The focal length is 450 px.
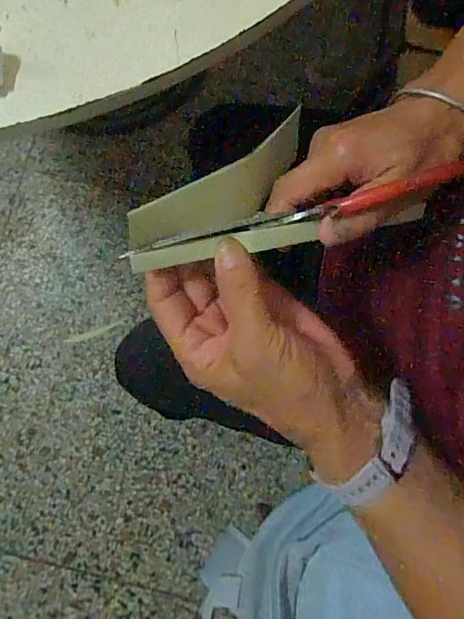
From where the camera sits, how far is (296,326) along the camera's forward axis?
272 mm

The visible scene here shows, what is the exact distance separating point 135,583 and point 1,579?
0.256 metres

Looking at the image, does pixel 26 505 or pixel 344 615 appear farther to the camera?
pixel 26 505

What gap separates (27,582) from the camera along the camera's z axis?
993mm

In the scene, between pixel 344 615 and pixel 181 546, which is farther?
pixel 181 546

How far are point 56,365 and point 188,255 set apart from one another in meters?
0.824

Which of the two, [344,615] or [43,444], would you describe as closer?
[344,615]

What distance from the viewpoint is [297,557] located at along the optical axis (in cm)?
55.8

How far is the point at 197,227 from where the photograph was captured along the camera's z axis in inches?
9.60

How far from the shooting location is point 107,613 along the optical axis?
1002 mm

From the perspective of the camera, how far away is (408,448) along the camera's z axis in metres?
0.282

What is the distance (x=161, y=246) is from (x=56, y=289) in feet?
2.669

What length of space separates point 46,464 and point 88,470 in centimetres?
8.5

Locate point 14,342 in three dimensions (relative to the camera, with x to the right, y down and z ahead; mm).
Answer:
(-470, 44, 980)

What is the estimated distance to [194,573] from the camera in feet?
3.294

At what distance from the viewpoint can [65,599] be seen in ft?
3.267

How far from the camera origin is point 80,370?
0.991 meters

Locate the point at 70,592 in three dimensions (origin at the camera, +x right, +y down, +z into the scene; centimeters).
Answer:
(-31.2, 49.3, 99.5)

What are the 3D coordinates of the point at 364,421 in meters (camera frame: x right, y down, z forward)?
(0.071, 0.053, 0.276)

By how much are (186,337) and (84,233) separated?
0.798 metres

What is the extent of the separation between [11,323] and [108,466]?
0.356m
